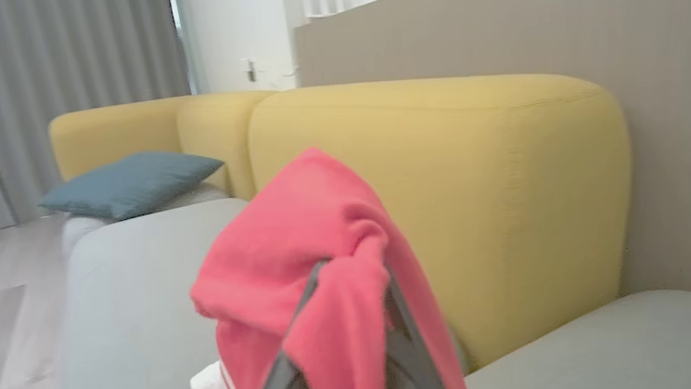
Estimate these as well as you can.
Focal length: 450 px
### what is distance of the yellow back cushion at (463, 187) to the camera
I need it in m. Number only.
0.671

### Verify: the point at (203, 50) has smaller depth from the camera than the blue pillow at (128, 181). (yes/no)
no

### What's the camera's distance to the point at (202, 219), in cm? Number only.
130.8

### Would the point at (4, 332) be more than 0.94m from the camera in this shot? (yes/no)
yes

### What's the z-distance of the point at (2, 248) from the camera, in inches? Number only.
101.0

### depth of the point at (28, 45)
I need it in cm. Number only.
301.9

